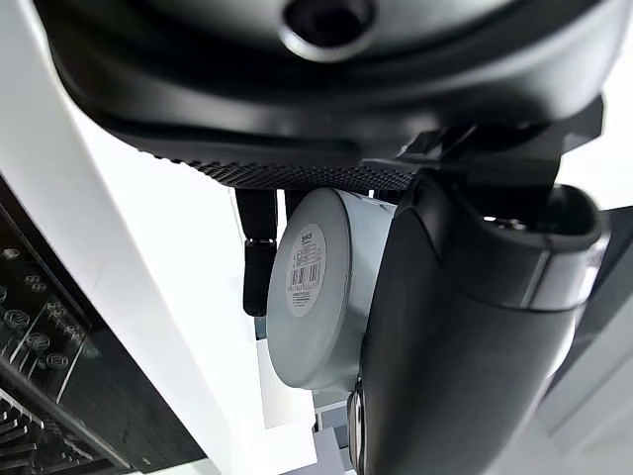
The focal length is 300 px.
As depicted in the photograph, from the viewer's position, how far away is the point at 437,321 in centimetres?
5.6

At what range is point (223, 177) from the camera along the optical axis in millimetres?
99

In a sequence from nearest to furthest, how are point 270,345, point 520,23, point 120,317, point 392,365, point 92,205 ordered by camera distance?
1. point 520,23
2. point 392,365
3. point 270,345
4. point 92,205
5. point 120,317

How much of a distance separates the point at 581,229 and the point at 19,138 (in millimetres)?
186

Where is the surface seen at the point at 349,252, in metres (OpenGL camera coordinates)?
(0.005, -0.001, -0.085)

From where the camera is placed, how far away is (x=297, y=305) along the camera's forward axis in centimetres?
10.6

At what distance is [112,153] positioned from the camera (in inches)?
5.71

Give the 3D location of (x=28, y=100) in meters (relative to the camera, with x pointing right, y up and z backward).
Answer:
(-0.117, 0.057, -0.113)

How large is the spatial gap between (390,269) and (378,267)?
0.62 inches

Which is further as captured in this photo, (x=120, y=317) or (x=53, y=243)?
(x=120, y=317)

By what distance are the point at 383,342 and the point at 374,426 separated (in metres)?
0.023

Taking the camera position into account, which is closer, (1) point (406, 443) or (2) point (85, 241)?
(1) point (406, 443)

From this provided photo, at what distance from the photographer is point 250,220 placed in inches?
5.78

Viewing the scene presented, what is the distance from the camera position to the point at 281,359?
0.108m

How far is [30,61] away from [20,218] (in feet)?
0.279

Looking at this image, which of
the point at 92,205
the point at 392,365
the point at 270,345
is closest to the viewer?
the point at 392,365

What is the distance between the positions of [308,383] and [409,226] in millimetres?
59

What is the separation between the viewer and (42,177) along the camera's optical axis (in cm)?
13.0

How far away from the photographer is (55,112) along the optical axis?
0.119 metres

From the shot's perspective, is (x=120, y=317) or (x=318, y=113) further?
(x=120, y=317)

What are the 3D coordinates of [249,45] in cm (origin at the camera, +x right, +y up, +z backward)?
(-1.2, 2.8, -4.2)

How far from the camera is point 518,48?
0.040 m

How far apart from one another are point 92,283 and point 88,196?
53mm
